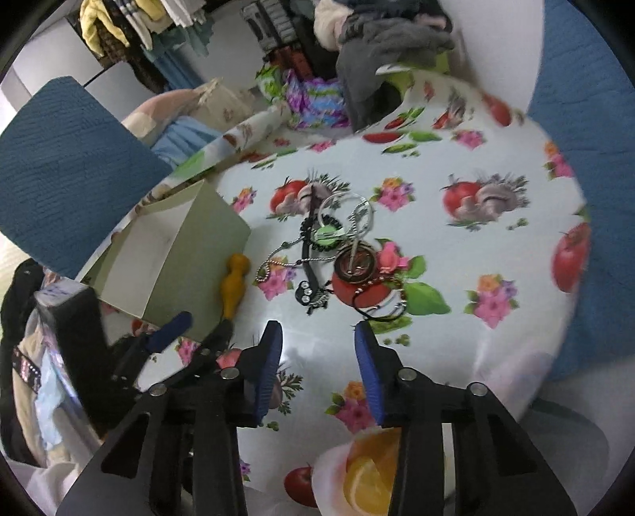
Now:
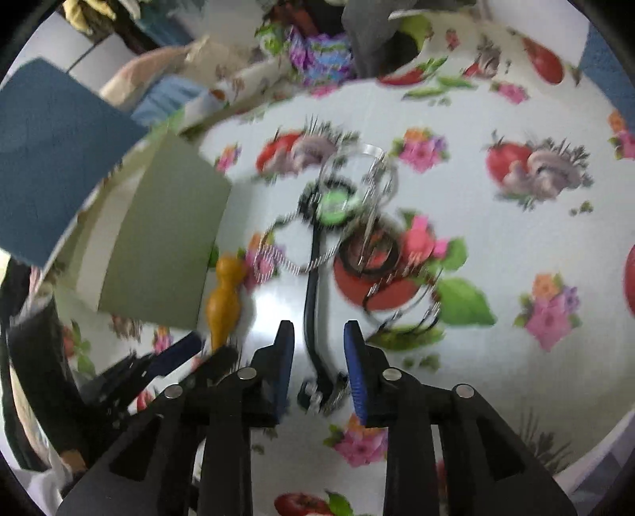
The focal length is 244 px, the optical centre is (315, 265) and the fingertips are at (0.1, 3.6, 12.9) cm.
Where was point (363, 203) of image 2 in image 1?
[348, 234]
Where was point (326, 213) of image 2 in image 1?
[321, 238]
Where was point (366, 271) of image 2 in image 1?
[353, 278]
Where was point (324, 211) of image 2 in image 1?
[322, 238]
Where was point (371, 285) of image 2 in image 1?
[356, 288]
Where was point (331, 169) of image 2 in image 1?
[328, 209]
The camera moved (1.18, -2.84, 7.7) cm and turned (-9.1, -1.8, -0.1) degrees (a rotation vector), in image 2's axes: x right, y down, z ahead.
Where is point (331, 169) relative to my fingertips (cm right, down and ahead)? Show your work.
Match in image 1: (328, 209)
Lens distortion: small
With the camera's turn undone = (328, 209) rotated by (9.1, 1.8, 0.1) degrees = (337, 166)
Shift in x = 337 - 331 = 6 px, too small to triangulate
Depth ≈ 21.8 cm
Right of the camera ≈ 1.6 cm
Down from the camera ≈ -9.0 cm
Offset = (right, down, depth) - fingertips = (1.6, -9.0, 21.8) - (0.1, 3.6, 12.9) = (1.5, -12.6, 8.9) cm
Between the fingers? no
